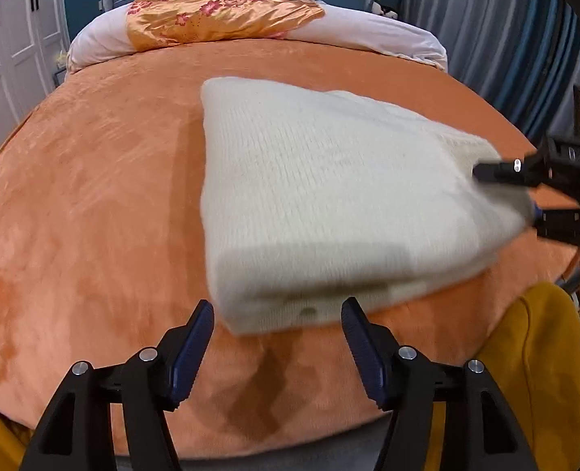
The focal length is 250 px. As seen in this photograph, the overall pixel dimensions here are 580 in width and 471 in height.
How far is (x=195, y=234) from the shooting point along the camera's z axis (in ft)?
0.609

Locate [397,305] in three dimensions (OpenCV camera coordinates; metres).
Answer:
(0.078, 0.050, 0.164)

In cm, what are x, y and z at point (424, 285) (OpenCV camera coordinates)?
(9.5, 3.5, 15.6)

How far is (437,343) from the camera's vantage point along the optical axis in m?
0.149

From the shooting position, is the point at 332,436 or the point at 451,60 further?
the point at 451,60

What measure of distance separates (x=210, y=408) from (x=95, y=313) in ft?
0.350

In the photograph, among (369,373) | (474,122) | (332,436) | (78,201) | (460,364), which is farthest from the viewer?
(474,122)

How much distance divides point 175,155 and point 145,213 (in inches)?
3.36

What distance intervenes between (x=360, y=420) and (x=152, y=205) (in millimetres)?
232

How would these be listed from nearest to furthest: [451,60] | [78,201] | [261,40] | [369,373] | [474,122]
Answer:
[369,373] → [78,201] → [474,122] → [261,40] → [451,60]

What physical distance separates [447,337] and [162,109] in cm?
45.0

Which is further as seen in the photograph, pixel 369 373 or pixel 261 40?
pixel 261 40

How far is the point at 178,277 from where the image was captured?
0.532ft

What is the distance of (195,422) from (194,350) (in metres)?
0.070

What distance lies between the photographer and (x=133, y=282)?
0.154 m

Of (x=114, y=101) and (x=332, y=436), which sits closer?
(x=332, y=436)

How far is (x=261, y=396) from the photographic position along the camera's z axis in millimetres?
121

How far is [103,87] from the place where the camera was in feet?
1.338

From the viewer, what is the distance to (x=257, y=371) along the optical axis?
130 millimetres

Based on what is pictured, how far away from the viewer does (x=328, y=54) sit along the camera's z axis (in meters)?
0.600

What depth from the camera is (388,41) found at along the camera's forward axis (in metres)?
0.731

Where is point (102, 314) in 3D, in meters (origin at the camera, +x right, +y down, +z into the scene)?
(-0.133, 0.056, 0.135)

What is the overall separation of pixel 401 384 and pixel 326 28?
1.002m
